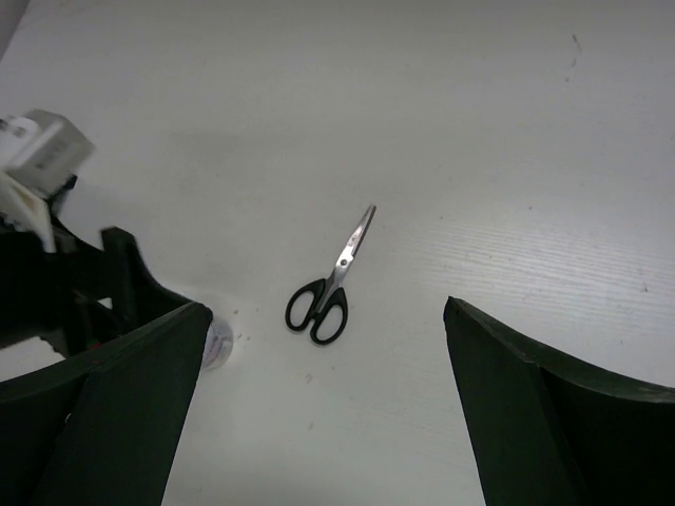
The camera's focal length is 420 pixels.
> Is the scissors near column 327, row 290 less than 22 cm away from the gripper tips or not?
nope
